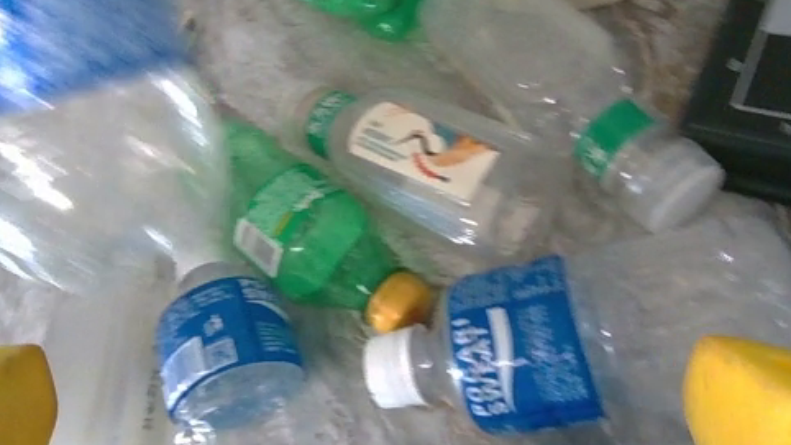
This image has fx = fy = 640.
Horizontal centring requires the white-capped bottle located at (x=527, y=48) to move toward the left.
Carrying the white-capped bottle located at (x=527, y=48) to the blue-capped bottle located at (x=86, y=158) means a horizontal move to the left in the frame.
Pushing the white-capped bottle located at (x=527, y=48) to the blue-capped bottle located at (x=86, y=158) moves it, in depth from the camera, closer
